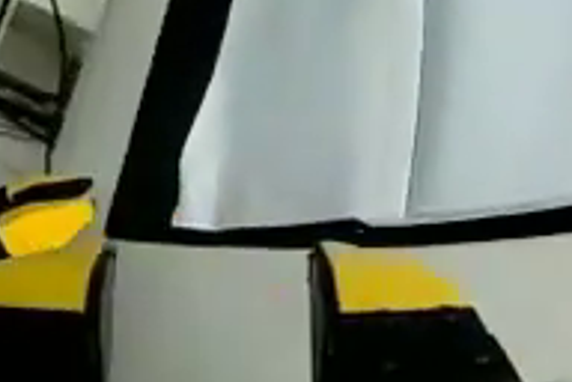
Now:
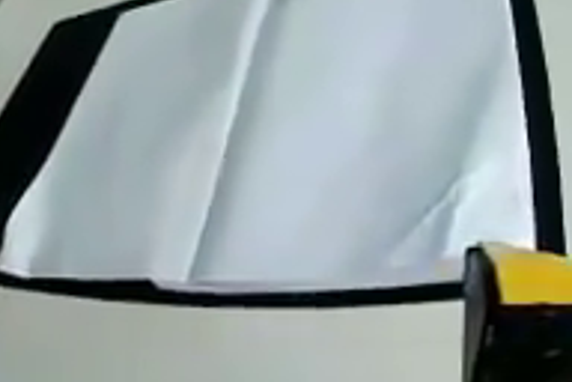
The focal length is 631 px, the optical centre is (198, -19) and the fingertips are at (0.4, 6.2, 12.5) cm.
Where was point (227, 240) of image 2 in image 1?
[452, 137]
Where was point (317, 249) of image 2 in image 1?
out of view
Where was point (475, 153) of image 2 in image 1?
out of view
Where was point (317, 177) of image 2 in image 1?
[566, 4]
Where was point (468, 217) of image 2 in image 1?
out of view
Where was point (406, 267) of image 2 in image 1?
out of view
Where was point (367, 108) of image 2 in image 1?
out of view
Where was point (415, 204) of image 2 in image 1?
out of view
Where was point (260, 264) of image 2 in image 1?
[503, 170]
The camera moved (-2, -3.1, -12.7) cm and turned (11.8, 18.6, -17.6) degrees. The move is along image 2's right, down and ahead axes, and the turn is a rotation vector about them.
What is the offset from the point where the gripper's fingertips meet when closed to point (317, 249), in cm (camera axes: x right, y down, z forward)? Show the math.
Match in image 1: out of view, so can't triangulate
Estimated depth ~ 30.0 cm
Right of the camera ~ 6.1 cm
Down from the camera ~ 13.8 cm
From the fingertips = (right, down, depth) - fingertips = (6.1, 13.8, 30.0) - (0.4, 6.2, 12.5) = (5.7, 7.6, 17.5) cm
Would the fingertips close on that exact spot? no
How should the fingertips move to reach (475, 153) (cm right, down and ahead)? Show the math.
Match in image 1: out of view, so can't triangulate
Estimated depth ~ 29.1 cm
Right of the camera ~ 14.1 cm
Down from the camera ~ 8.8 cm
From the fingertips = (right, down, depth) - fingertips = (14.1, 8.8, 29.1) - (0.4, 6.2, 12.5) = (13.7, 2.6, 16.6) cm
Would the fingertips close on that exact spot? no
